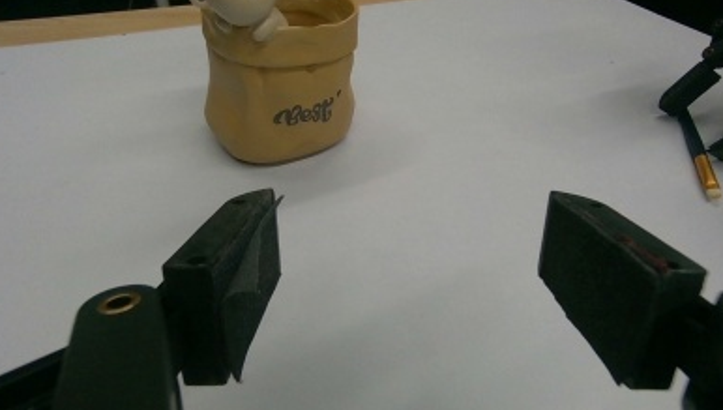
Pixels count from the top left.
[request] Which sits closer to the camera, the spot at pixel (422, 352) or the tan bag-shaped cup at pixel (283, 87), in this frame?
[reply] the spot at pixel (422, 352)
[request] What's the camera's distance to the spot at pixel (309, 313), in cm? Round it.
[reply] about 17 centimeters
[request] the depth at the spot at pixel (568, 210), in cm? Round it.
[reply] about 9 centimeters
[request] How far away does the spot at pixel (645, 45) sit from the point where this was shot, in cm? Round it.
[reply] about 42 centimeters
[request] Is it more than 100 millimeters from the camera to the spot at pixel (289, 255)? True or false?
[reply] true
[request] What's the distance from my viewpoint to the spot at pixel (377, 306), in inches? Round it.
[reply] about 7 inches
